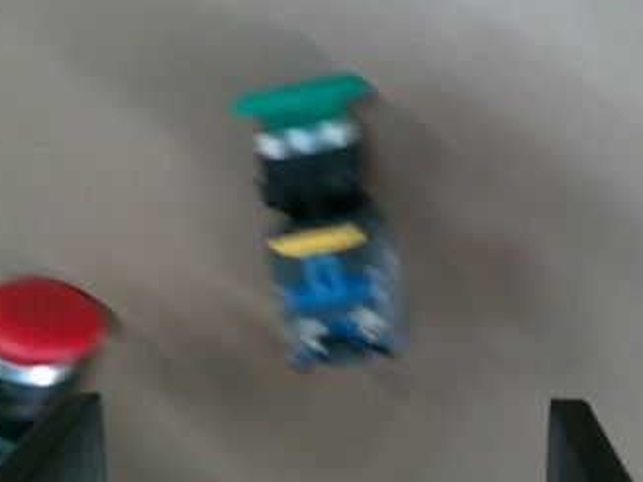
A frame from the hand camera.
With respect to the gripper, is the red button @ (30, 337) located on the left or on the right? Left, as far as I can tell.
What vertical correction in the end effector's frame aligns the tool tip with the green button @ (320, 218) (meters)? It's 0.034m up.
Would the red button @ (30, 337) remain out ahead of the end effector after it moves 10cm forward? No.
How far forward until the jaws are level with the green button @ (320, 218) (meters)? 0.046m along the approach axis.
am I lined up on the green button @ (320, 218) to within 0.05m Yes.
